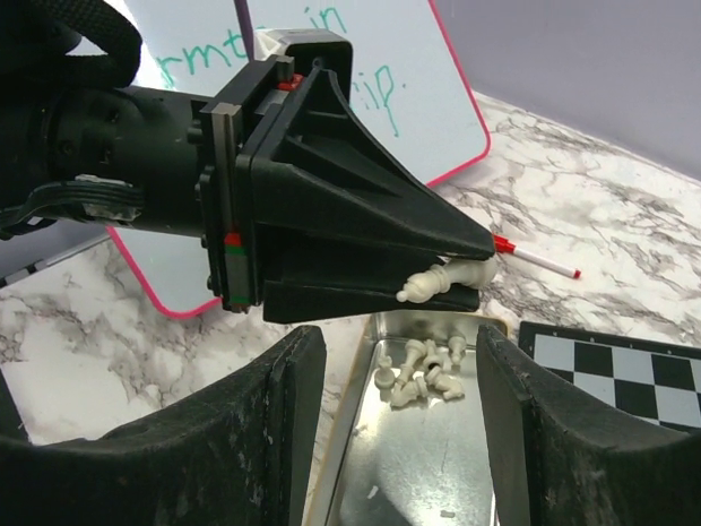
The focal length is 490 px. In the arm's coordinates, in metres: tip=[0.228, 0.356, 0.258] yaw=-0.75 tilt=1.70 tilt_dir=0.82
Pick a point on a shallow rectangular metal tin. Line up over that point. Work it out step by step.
Shallow rectangular metal tin: pixel (414, 486)
Going straight down, the gripper lands: below the image
Error right in the image ≈ 0.002 m
Error up in the image ≈ 0.059 m
Image right, in the arm's axes = (cos(yaw), sin(yaw)) = (cos(-0.75), sin(-0.75)) = (0.732, -0.682)
Image up, in the arm's axes = (-sin(yaw), cos(yaw)) = (0.682, 0.732)
Move = error right · image right + error up · image up = 0.002 · (0.732, -0.682) + 0.059 · (0.682, 0.732) = (0.042, 0.042) m
Goal = tip + move = (0.228, 0.356) + (0.042, 0.042) = (0.270, 0.398) m
Length of the move = √(0.042² + 0.042²) = 0.059 m
Lined up before moving (within 0.02 m)? 0.059 ≥ 0.02, so no
